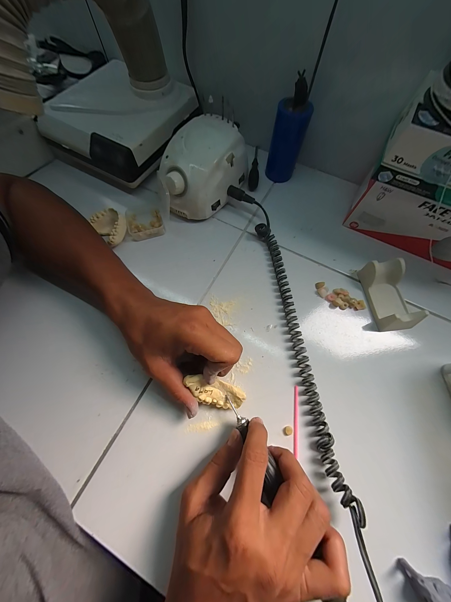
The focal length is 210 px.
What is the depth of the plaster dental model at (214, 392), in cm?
22.7
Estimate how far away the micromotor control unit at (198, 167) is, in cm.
32.2
